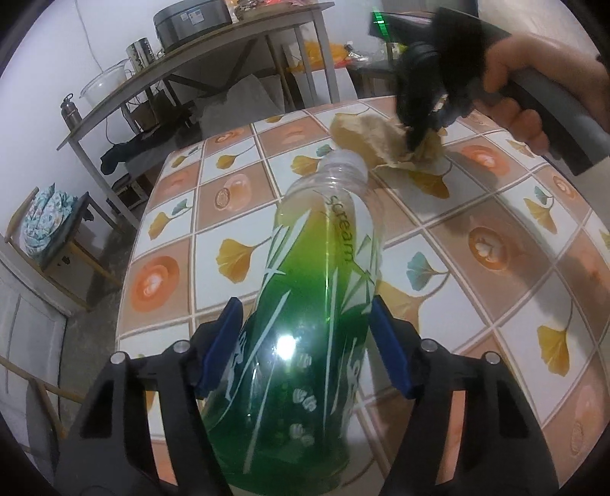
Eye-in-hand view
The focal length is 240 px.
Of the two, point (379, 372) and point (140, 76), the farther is point (140, 76).
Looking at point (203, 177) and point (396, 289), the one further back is point (203, 177).
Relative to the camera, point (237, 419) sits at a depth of 0.069 m.
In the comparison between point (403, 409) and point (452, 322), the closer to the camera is point (403, 409).
